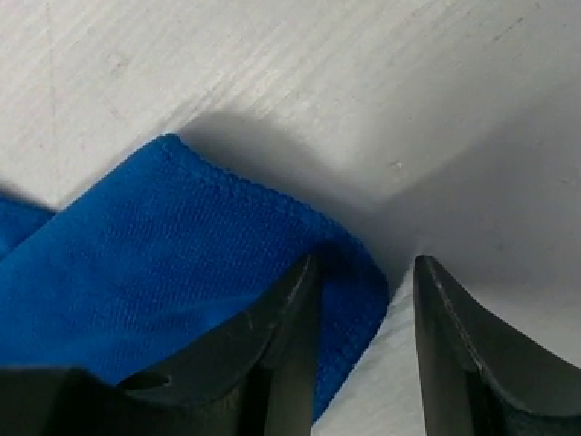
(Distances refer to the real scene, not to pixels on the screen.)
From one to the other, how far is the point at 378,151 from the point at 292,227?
0.097 ft

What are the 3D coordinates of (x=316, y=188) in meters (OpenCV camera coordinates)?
(0.007, -0.008, 0.152)

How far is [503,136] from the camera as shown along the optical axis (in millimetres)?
128

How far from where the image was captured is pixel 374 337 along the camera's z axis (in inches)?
6.39

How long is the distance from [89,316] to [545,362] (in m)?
0.139

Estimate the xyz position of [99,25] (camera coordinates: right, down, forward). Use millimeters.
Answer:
(-48, -49, 158)

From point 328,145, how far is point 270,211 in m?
0.022

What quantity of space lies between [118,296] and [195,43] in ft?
0.243

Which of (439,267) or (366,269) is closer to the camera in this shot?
(439,267)

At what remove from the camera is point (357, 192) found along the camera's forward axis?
0.148 m

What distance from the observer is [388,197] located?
14.5cm

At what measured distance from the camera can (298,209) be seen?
0.152 meters

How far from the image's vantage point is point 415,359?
160 millimetres

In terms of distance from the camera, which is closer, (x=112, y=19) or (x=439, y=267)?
(x=439, y=267)

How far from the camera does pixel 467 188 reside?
13.6cm

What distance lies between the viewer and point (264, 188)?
0.505 ft

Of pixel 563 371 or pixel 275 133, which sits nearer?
pixel 563 371

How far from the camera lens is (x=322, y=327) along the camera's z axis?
15.9 cm

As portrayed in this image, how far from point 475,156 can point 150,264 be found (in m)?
0.091

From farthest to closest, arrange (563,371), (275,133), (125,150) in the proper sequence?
(125,150) → (275,133) → (563,371)

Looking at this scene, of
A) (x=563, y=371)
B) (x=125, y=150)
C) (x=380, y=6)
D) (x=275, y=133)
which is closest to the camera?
(x=563, y=371)

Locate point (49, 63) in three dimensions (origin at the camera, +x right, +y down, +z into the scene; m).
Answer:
(-0.064, -0.042, 0.169)
